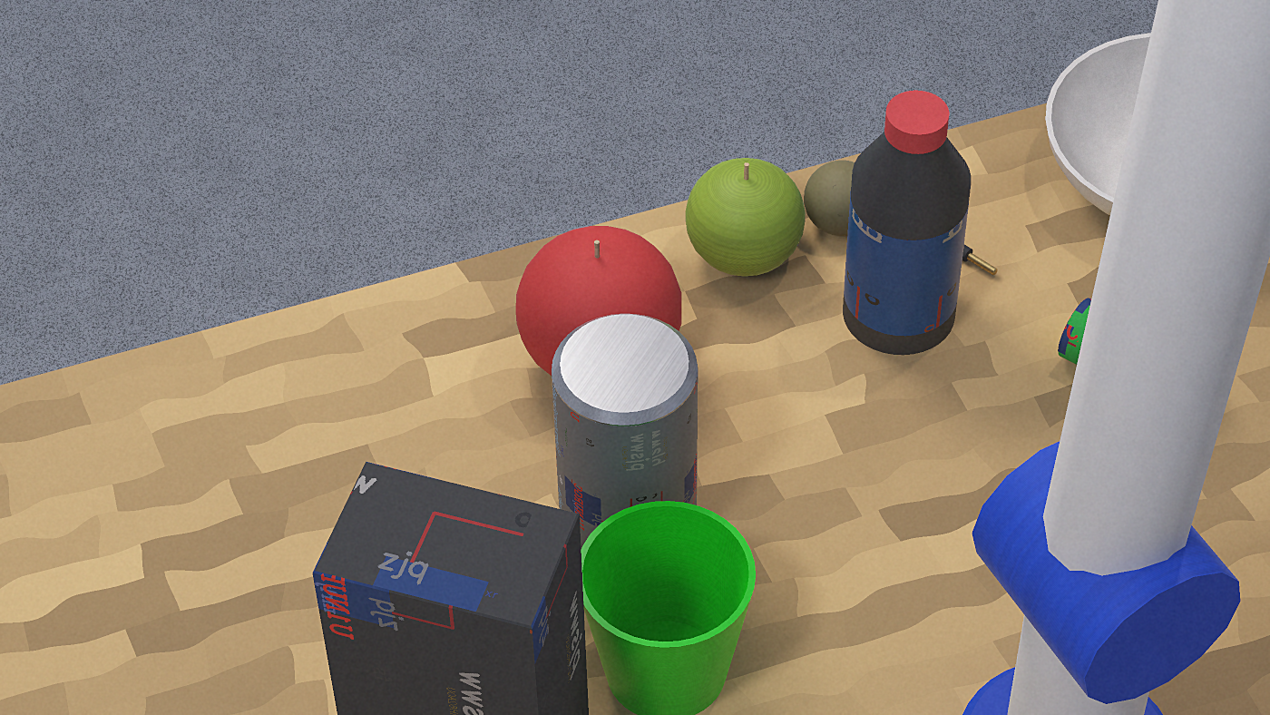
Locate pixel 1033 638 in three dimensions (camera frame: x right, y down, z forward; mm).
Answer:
(163, 114, 1097)

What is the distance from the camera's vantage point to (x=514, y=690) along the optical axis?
3.633ft

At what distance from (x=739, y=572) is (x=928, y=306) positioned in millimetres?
211

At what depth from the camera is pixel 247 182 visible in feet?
9.12

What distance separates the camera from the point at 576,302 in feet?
4.28

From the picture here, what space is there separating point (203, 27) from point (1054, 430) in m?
1.78

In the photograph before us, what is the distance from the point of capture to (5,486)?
4.345ft

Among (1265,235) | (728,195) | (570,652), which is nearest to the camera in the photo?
(1265,235)

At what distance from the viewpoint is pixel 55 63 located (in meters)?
2.90

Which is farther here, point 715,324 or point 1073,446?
point 715,324

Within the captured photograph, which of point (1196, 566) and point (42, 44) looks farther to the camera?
point (42, 44)

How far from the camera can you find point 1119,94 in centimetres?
147.2

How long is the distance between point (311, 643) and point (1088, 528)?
408 mm

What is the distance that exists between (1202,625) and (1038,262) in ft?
1.25

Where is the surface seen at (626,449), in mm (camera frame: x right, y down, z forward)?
(-4, 41, 1206)

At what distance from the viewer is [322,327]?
139.0cm

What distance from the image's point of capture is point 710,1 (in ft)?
9.68
